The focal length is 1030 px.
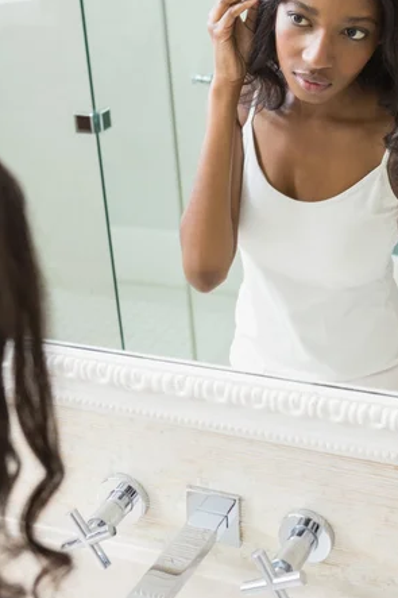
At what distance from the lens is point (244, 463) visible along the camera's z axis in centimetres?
95

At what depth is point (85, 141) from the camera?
1.00 m

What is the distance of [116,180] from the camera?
101 cm

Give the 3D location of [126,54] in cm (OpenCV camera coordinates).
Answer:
(-7, -23, 95)

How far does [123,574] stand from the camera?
1.04m

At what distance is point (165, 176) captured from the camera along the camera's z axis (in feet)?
3.14

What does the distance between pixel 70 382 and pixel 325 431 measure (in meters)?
0.26

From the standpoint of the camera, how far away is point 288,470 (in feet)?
3.06

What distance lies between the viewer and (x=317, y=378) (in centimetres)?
90

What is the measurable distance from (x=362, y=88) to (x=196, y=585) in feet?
1.64

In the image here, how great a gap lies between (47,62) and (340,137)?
31 cm

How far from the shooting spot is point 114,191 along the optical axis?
3.33 feet

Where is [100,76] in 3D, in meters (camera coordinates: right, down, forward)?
(-0.09, -0.21, 0.97)

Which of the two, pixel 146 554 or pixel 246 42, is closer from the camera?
pixel 246 42

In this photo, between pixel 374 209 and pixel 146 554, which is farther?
pixel 146 554

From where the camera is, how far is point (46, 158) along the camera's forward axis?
1020mm

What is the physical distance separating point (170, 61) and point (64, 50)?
0.40 ft

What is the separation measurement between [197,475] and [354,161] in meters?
0.33

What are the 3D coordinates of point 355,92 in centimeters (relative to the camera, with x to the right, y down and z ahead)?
(13, -17, 84)

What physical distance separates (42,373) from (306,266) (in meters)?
0.30

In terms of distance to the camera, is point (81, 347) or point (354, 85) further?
point (81, 347)
